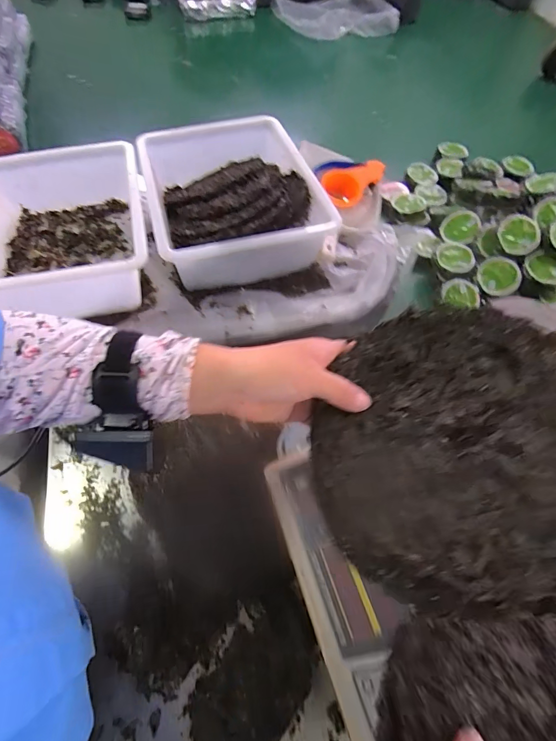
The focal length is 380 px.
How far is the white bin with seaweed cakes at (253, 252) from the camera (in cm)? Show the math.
Edges: (155, 245), (336, 208)
True span ≈ 33.4 cm
Apparent span = √((336 - 155)² + (245 - 208)²) = 185 px
Depth = focal length · true span / apparent span = 380 · 33.4 / 185 = 68.6 cm
